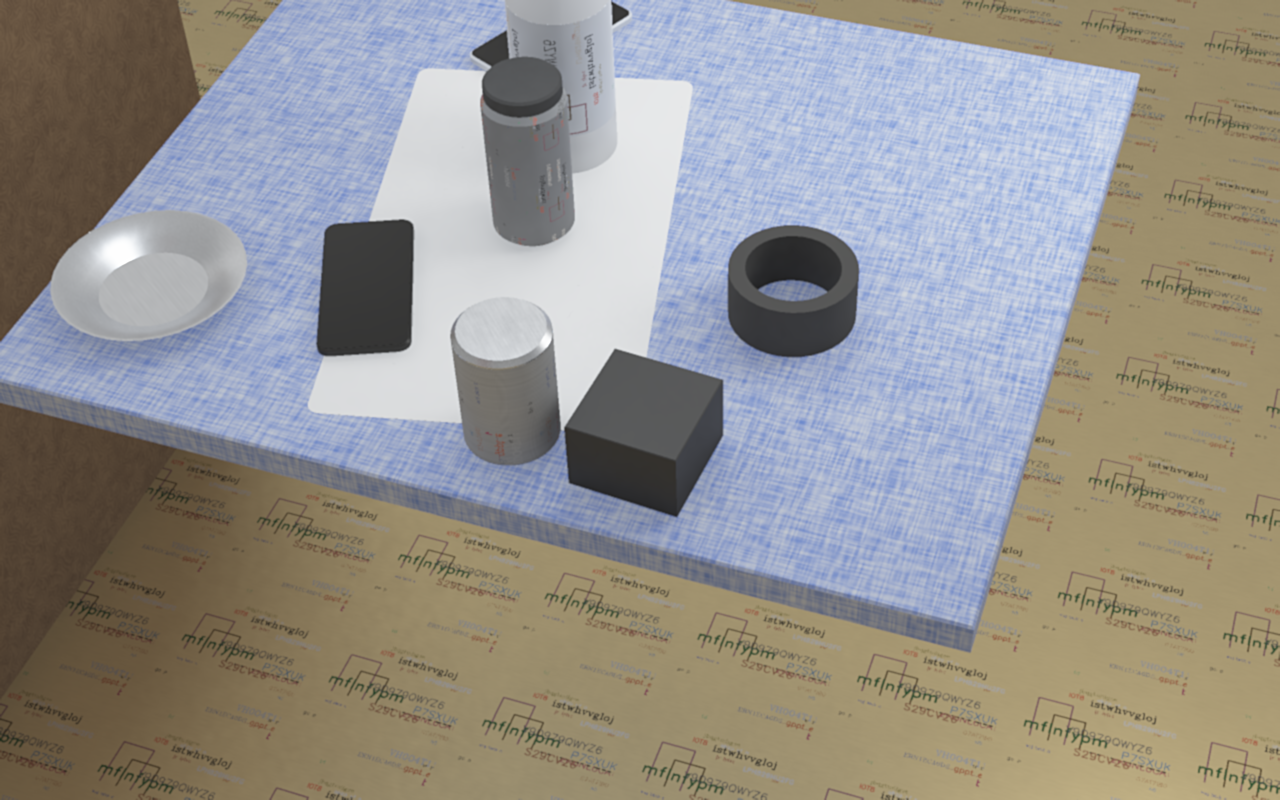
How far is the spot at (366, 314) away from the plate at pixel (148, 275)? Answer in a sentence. I get 0.20 m.
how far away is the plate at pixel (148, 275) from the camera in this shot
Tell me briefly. Roughly 1.63 m.
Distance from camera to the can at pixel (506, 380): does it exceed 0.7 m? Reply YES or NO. YES
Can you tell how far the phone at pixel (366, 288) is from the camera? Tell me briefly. Estimated at 1.60 m.
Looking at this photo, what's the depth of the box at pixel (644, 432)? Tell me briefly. About 1.41 m.
